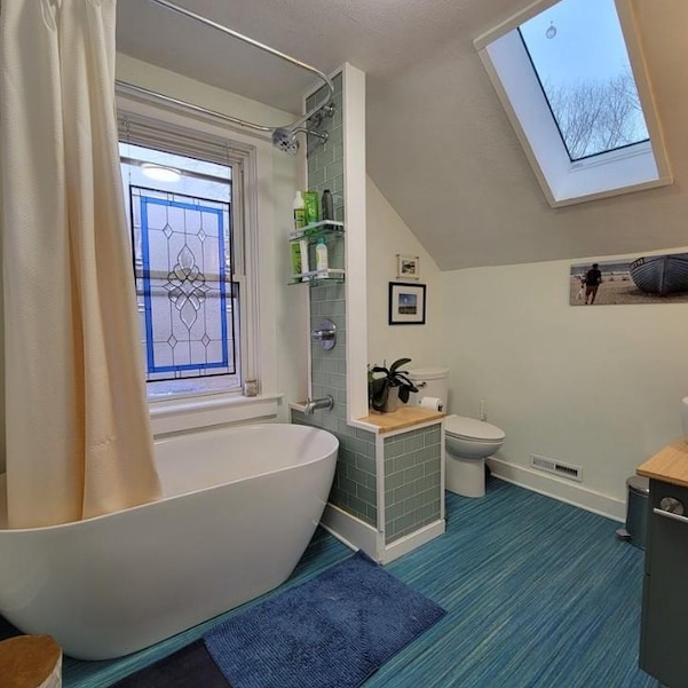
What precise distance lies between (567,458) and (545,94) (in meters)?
2.19

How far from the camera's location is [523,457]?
9.25ft

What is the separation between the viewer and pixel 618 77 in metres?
1.89

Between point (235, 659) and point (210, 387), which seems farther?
point (210, 387)

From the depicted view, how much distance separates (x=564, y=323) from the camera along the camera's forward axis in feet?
8.45

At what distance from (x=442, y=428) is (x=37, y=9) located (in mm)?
2436

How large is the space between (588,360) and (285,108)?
2487mm

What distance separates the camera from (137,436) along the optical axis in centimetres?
150

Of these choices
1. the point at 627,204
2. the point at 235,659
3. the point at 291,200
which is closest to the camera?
the point at 235,659

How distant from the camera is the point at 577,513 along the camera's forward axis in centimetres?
242

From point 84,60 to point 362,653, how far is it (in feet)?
7.81

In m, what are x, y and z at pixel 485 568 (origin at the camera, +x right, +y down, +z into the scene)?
(0.71, 1.12, 1.92)

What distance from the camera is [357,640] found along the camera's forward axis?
4.98 feet

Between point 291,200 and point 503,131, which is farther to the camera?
point 291,200

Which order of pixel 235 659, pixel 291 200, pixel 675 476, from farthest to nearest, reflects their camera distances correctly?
pixel 291 200 → pixel 235 659 → pixel 675 476

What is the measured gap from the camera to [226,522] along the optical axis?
1540mm

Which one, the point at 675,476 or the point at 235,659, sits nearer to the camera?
the point at 675,476

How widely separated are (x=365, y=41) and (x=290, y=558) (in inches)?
95.1

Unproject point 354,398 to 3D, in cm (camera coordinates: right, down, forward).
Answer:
(6, 30, 215)

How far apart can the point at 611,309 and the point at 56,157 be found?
9.25ft

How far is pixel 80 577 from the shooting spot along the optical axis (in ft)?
4.21

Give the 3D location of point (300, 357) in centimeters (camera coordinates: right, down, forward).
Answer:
(-29, 9, 259)

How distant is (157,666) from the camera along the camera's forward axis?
1417 millimetres
